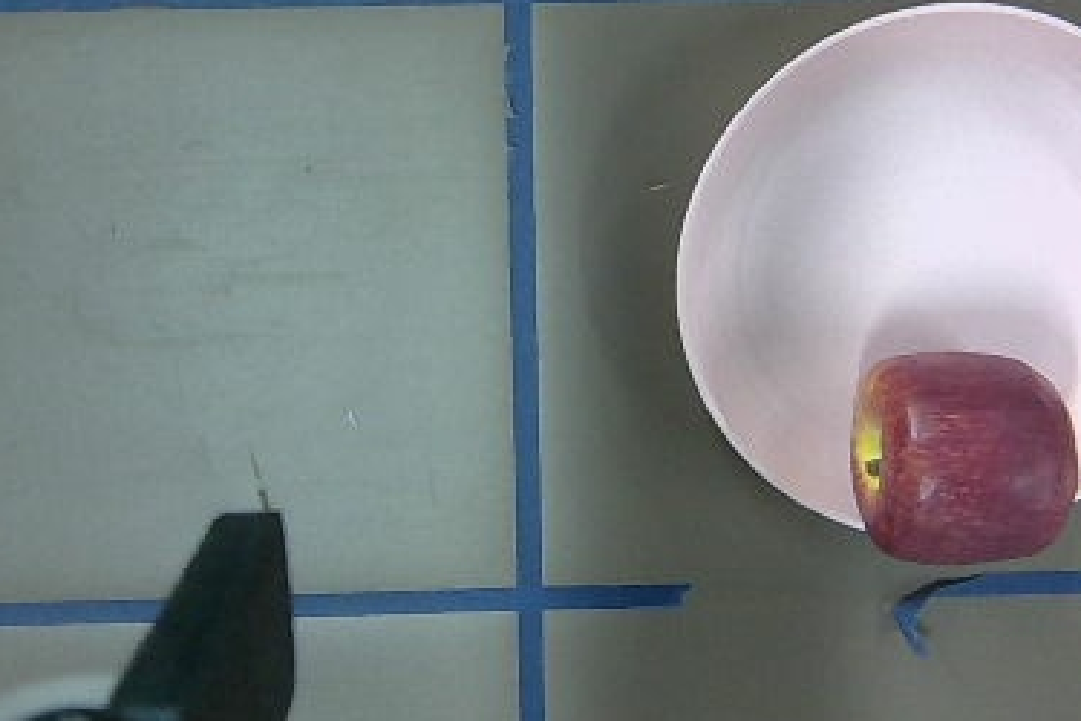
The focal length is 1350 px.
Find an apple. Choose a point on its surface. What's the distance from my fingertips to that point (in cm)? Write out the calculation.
Where the fingertips would meet: pixel (691, 544), depth ~ 15.9 cm
Apple: pixel (964, 439), depth ~ 43.9 cm
Forward = object depth - fingertip depth = 43.9 - 15.9 = 28.0 cm
Right of the fingertips ~ 10.9 cm
Down from the fingertips ~ 3.4 cm
Straight-line distance = sqrt(forward**2 + right**2 + down**2) = sqrt(28.0**2 + 10.9**2 + 3.4**2) = 30.2 cm
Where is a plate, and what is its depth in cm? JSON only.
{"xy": [964, 177], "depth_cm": 49.1}
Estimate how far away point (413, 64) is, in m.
0.482
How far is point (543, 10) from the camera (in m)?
0.479
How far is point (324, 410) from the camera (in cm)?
50.7
